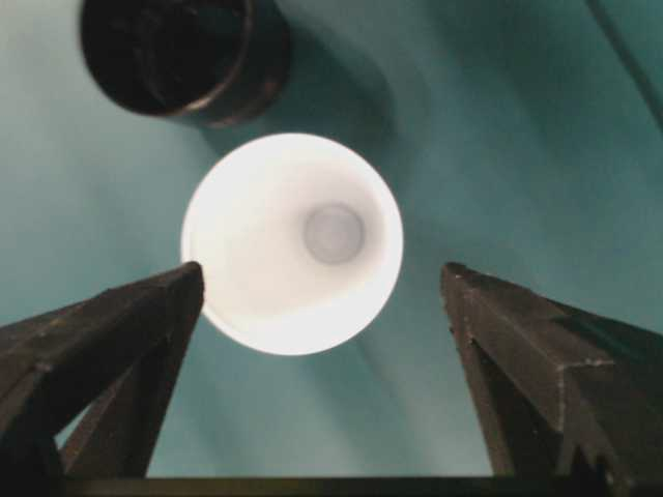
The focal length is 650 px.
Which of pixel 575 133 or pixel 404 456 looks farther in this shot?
pixel 404 456

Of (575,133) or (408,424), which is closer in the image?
(575,133)

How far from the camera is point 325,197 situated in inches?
11.30

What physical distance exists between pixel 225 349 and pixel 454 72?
0.17 meters

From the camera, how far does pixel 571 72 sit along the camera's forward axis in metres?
0.27

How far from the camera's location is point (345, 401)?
308mm

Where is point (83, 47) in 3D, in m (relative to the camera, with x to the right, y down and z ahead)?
(-0.101, -0.090, 0.248)

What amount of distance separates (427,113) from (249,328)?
0.407 feet

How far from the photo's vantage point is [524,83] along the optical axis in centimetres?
27.7

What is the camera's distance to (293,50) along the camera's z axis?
29.6 centimetres

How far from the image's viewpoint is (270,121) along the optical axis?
0.30m

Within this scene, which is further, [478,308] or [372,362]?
[372,362]

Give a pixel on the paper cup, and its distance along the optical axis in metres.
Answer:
[292, 243], 0.294 metres

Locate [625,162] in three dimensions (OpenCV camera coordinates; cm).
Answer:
(11.8, -4.9, 27.1)

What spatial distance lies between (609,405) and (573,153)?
23.5 cm

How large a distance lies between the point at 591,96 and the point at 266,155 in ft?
0.46

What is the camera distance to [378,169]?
0.959ft

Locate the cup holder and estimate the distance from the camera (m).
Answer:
(181, 57), 0.293 m

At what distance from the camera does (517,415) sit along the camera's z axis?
0.10 meters
